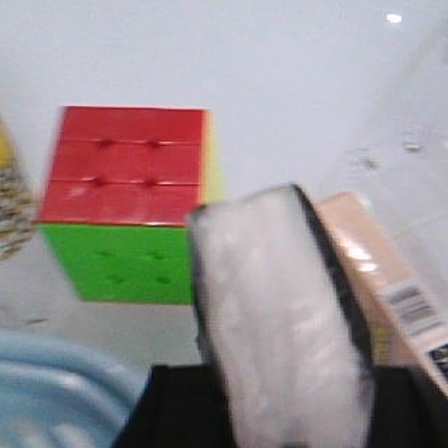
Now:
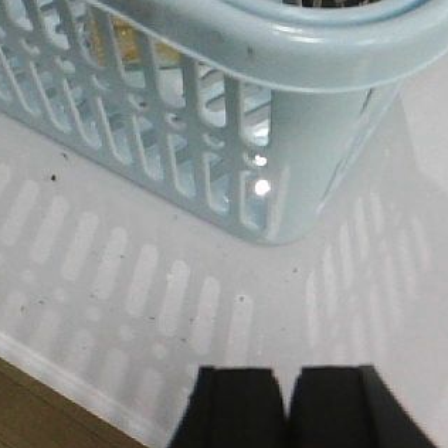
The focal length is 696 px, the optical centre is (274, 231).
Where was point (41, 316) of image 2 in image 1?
out of view
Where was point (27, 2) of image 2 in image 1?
out of view
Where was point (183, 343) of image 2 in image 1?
out of view
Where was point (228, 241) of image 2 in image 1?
out of view
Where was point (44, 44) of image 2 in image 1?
out of view
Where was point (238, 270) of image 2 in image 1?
out of view
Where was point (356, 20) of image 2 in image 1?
out of view
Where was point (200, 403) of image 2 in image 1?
on the gripper
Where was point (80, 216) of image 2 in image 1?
out of view
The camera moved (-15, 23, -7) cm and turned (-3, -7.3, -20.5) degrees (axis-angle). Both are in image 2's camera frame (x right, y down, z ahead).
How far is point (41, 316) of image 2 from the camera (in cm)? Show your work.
Match in image 1: out of view, so can't triangulate
Estimated depth ≈ 35.0 cm
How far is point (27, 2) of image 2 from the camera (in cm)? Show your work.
Match in image 1: out of view, so can't triangulate
Estimated depth ≈ 28.1 cm
